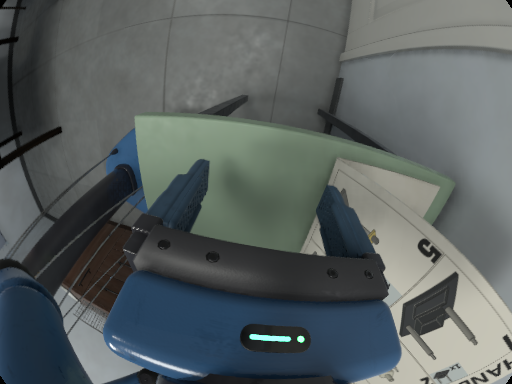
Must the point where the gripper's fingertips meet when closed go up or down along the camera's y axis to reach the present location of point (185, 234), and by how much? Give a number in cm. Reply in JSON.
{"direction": "down", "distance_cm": 2.0}

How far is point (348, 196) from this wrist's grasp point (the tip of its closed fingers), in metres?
0.088

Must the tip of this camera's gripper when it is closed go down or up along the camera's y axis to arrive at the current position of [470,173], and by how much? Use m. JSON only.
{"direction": "up", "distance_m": 0.025}

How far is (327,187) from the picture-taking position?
145 mm

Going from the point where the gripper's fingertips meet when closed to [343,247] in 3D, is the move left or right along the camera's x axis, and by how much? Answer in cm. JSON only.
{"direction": "right", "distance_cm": 4.4}

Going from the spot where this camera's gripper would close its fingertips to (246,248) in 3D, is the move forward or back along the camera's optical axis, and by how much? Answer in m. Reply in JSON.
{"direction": "back", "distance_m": 0.088}

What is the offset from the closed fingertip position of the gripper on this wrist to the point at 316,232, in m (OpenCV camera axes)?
(0.067, 0.055, 0.072)

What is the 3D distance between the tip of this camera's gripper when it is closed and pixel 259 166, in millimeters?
52

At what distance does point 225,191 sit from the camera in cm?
21.9

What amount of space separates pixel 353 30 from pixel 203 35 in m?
0.722

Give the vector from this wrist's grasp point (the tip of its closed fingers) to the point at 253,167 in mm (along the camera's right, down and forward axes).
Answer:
(-11, -22, 47)

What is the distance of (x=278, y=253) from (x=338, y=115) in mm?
880

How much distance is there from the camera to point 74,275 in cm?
85.2

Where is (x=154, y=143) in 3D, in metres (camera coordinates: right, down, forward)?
(-0.116, -0.055, 0.191)

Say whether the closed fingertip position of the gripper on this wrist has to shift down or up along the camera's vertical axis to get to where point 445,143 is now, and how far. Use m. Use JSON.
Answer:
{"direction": "up", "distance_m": 0.086}

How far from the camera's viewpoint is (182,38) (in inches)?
27.46

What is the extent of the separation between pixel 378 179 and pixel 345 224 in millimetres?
130

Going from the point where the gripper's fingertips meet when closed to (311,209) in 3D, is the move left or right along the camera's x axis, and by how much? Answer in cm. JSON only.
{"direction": "right", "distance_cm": 5.9}

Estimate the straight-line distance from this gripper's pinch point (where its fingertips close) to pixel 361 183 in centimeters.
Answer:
9.1

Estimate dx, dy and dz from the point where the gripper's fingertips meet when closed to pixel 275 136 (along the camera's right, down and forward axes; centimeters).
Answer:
(1.1, -5.0, 2.7)
